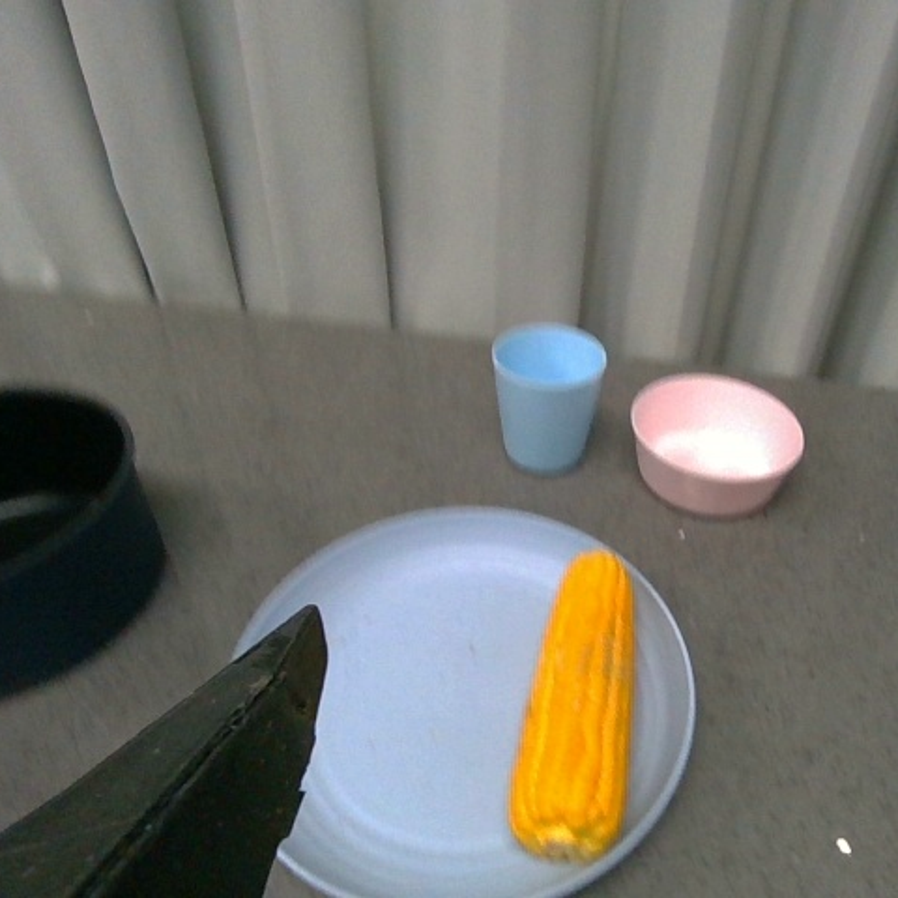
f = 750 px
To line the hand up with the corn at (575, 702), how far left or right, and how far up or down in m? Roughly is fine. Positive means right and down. +0.00, +0.19
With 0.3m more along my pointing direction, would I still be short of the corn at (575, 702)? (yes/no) No
